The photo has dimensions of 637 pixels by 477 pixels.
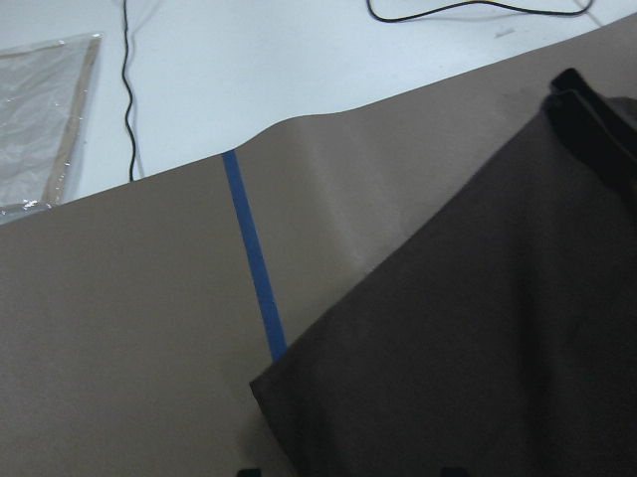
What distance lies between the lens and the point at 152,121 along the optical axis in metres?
0.494

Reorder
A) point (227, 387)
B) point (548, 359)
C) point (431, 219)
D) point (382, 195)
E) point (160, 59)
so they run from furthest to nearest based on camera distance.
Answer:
1. point (160, 59)
2. point (382, 195)
3. point (431, 219)
4. point (227, 387)
5. point (548, 359)

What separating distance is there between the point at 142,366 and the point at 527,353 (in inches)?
8.47

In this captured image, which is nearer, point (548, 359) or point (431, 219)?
point (548, 359)

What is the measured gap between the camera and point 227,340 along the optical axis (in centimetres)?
27.5

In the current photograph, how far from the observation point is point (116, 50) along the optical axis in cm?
56.3

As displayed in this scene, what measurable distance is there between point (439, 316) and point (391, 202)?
87 millimetres

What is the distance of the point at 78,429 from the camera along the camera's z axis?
0.866 feet

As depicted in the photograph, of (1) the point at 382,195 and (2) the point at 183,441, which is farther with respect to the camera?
(1) the point at 382,195

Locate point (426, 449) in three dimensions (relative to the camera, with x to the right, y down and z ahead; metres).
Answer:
(0.050, 0.097, 0.216)

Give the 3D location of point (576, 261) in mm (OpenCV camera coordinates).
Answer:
(142, 11, 255)

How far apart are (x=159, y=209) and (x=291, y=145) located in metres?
0.106

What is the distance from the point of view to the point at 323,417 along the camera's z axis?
0.226m

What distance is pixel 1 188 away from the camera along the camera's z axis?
1.451ft

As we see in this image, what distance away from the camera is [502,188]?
28.5 cm

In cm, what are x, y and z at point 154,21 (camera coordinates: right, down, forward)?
(-20.9, -28.1, 59.0)

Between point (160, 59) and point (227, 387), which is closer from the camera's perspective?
point (227, 387)

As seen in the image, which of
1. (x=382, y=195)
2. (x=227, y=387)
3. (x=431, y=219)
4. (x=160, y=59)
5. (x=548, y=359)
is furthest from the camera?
(x=160, y=59)

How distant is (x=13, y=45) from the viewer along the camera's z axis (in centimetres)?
60.7

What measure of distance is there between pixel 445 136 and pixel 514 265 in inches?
4.26

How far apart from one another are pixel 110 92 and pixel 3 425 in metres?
0.378

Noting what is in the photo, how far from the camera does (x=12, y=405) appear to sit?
0.913 ft

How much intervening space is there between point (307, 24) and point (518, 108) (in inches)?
11.88
